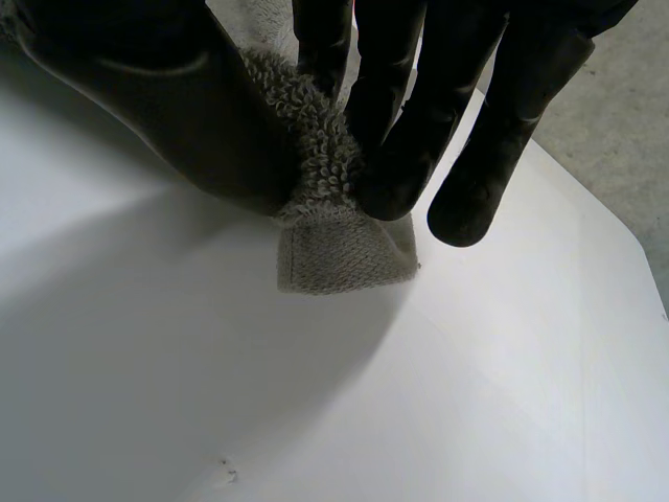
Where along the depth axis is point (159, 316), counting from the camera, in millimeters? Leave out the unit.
122
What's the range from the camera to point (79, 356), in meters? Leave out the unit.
0.105
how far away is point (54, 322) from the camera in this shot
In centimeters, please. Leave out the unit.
10.7
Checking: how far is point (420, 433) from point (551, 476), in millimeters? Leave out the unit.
70
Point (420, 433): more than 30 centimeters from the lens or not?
nope
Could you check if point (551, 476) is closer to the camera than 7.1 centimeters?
nope
